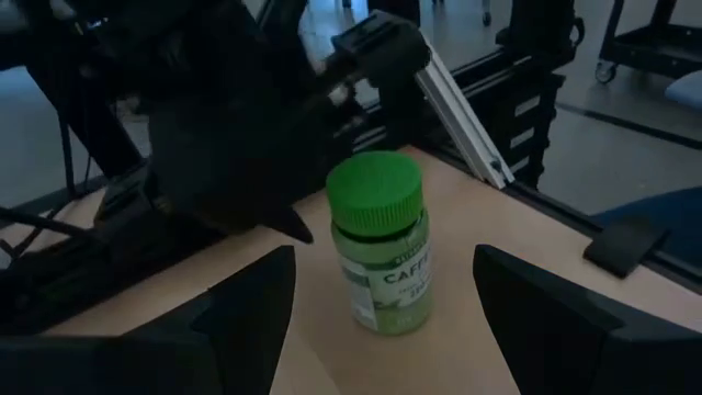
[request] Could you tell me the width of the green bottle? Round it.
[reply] 4 cm.
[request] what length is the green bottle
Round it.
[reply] 10 cm.
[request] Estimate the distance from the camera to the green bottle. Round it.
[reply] 16 cm.
